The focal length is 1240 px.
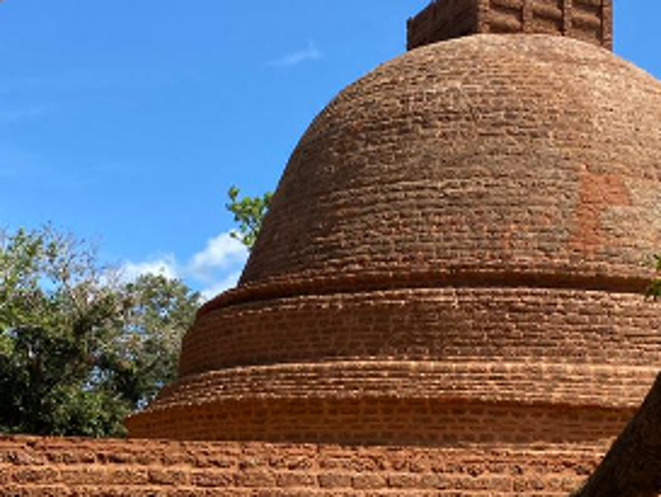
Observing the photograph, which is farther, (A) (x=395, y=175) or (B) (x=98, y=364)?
(B) (x=98, y=364)

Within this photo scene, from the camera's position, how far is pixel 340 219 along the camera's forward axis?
535 inches

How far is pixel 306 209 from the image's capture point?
559 inches

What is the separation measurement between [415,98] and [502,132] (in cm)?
126

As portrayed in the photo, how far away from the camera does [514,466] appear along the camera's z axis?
30.1ft

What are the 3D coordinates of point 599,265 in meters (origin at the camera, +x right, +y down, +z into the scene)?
(2.74, 0.17, 12.43)

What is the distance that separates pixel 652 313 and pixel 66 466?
6.35 m

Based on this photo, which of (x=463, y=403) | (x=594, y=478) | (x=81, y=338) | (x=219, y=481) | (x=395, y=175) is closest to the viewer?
(x=594, y=478)

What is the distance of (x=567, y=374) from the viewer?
11547 mm

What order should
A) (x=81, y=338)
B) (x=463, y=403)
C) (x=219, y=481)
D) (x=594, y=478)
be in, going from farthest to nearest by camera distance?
(x=81, y=338)
(x=463, y=403)
(x=219, y=481)
(x=594, y=478)

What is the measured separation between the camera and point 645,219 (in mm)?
12947

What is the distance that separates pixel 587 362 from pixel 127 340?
17504mm

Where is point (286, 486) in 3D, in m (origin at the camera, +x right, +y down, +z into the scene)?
(-0.30, 1.64, 8.61)

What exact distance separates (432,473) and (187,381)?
17.0ft

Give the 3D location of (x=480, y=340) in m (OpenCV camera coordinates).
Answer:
(1.46, 0.90, 11.99)

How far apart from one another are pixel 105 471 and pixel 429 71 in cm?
766

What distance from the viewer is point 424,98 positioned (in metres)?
14.2

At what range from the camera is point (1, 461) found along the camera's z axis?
8146 mm

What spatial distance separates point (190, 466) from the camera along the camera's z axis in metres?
8.49

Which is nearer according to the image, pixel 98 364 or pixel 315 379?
pixel 315 379

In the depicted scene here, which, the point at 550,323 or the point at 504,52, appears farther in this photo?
the point at 504,52

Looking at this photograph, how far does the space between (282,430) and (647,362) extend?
143 inches

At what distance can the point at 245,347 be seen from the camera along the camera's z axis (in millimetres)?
13309
